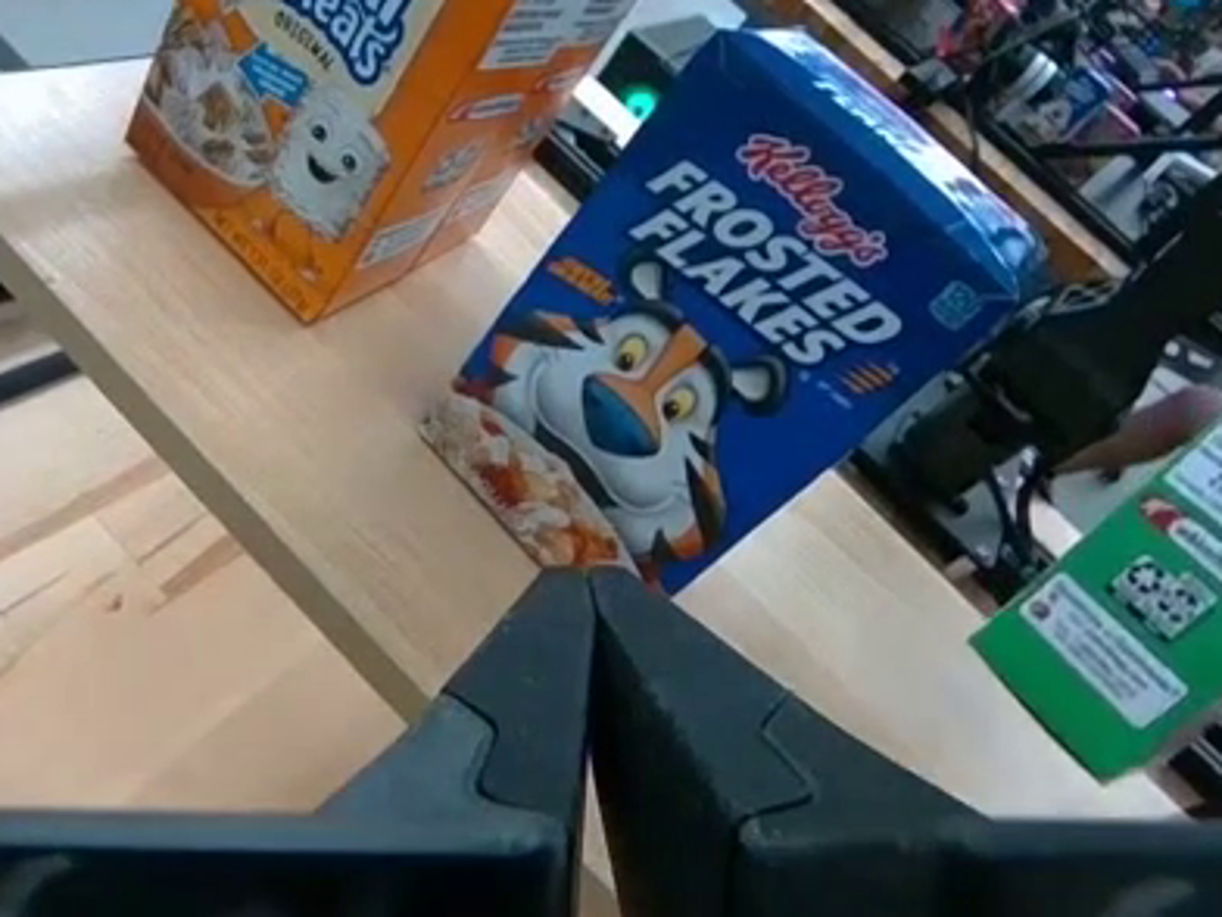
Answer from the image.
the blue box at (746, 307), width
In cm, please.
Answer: Best guess: 7.3 cm.
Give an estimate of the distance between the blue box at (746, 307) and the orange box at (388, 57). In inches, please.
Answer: It's about 3.7 in.
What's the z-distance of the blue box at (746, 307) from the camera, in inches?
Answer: Its depth is about 7.8 in.
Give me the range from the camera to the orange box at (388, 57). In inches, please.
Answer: It's about 8.6 in away.
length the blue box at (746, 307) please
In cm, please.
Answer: I make the blue box at (746, 307) about 12.6 cm.
